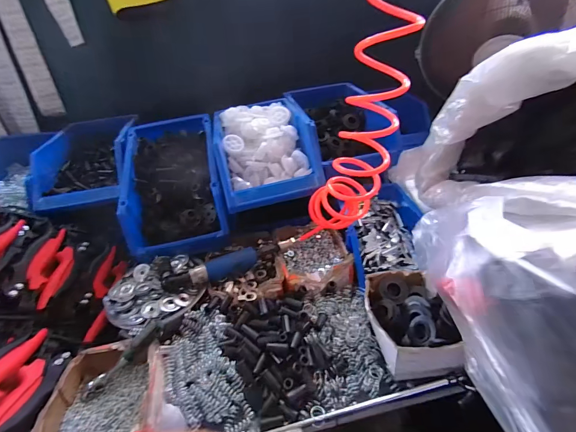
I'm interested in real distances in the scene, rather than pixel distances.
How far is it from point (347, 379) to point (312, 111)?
620 millimetres

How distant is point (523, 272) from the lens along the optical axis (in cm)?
21.2

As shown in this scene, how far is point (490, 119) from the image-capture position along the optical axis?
52.7cm

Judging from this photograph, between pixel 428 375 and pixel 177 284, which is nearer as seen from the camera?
pixel 428 375

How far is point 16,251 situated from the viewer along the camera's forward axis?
529 millimetres

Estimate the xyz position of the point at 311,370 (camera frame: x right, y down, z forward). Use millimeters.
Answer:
(32, 223, 460)

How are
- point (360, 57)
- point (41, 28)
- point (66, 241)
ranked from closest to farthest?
point (360, 57) → point (66, 241) → point (41, 28)

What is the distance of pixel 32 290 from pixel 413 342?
24.17 inches

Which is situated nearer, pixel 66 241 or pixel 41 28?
pixel 66 241

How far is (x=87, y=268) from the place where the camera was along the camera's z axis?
60.1cm

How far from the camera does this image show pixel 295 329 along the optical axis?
0.512 metres

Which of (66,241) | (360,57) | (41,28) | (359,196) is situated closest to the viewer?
(360,57)

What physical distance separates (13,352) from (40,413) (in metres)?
0.091

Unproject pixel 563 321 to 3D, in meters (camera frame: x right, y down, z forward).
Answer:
(0.165, 0.063, 0.198)

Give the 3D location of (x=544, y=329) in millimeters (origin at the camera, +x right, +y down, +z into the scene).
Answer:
(162, 71, 208)

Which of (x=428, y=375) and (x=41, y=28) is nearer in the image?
(x=428, y=375)

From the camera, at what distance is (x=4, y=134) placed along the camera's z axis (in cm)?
82.5

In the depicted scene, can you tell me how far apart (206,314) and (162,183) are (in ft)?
0.979

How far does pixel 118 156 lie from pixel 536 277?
72.0 cm

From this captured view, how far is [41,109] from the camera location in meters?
0.813

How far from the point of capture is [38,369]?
42.0 centimetres

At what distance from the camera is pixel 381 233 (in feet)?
2.087

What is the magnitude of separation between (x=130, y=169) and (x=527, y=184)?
691mm
